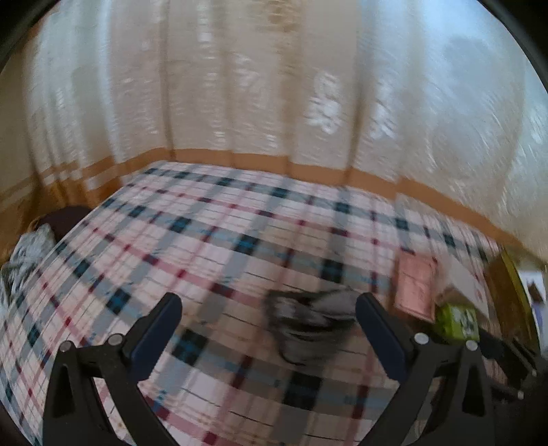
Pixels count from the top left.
The depth of the grey crumpled cloth at column 308, row 319 is 11.3cm.
In the depth comparison of point column 307, row 408 and point column 250, row 216, the closer one is point column 307, row 408.
Of point column 379, row 373 and point column 402, row 179, the one farther from the camera is point column 402, row 179.
From where the picture was taken, point column 338, row 333 is about 10.6cm away.
Seen from the camera, point column 304, row 170 lies at a depth of 29.3cm.
From where the picture was taken, point column 212, row 169 is about 32.8cm away.
The distance from the grey crumpled cloth at column 308, row 319 to point column 307, row 408 is 6.2cm.
